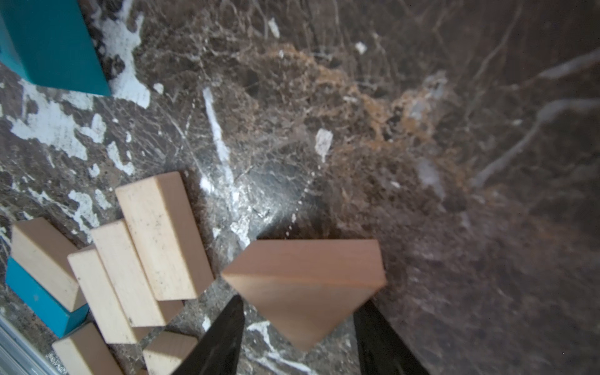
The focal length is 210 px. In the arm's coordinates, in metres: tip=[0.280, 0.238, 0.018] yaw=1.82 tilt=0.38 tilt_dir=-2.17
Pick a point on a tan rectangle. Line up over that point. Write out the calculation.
Tan rectangle: at (115, 328)
Going straight down, the gripper lands at: (299, 308)
Error right in the image ≈ -0.117 m
Error up in the image ≈ -0.036 m
Image right, in the arm's axes = (cos(yaw), sin(yaw)) = (cos(1.82), sin(1.82)) = (-0.247, 0.969)
Image up, in the arm's axes = (-sin(yaw), cos(yaw)) = (-0.969, -0.247)
Move = error right × image right + error up × image up = -0.117 × (-0.247, 0.969) + (-0.036) × (-0.969, -0.247) = (0.064, -0.104) m
New position = tip + move = (0.280, 0.238) + (0.064, -0.104) = (0.344, 0.134) m
Distance to move = √(0.064² + (-0.104)²) = 0.122 m
Lined up already (within 0.02 m)? 0.122 ≥ 0.02, so no
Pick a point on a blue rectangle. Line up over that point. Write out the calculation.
Blue rectangle: at (61, 321)
Going straight down, the gripper lands at: (299, 308)
Error right in the image ≈ -0.171 m
Error up in the image ≈ -0.045 m
Image right, in the arm's axes = (cos(yaw), sin(yaw)) = (cos(1.82), sin(1.82)) = (-0.247, 0.969)
Image up, in the arm's axes = (-sin(yaw), cos(yaw)) = (-0.969, -0.247)
Move = error right × image right + error up × image up = -0.171 × (-0.247, 0.969) + (-0.045) × (-0.969, -0.247) = (0.086, -0.155) m
New position = tip + move = (0.280, 0.238) + (0.086, -0.155) = (0.366, 0.083) m
Distance to move = √(0.086² + (-0.155)²) = 0.177 m
Lined up already (within 0.02 m)? 0.177 ≥ 0.02, so no
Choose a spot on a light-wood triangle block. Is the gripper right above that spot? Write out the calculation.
Light-wood triangle block: at (305, 282)
Going straight down, the gripper lands at: (299, 308)
Error right in the image ≈ 0.008 m
Error up in the image ≈ 0.027 m
Image right, in the arm's axes = (cos(yaw), sin(yaw)) = (cos(1.82), sin(1.82)) = (-0.247, 0.969)
Image up, in the arm's axes = (-sin(yaw), cos(yaw)) = (-0.969, -0.247)
Move = error right × image right + error up × image up = 0.008 × (-0.247, 0.969) + 0.027 × (-0.969, -0.247) = (-0.028, 0.001) m
New position = tip + move = (0.280, 0.238) + (-0.028, 0.001) = (0.252, 0.239) m
Distance to move = √((-0.028)² + 0.001²) = 0.028 m
Lined up (within 0.02 m)? 0.028 ≥ 0.02, so no
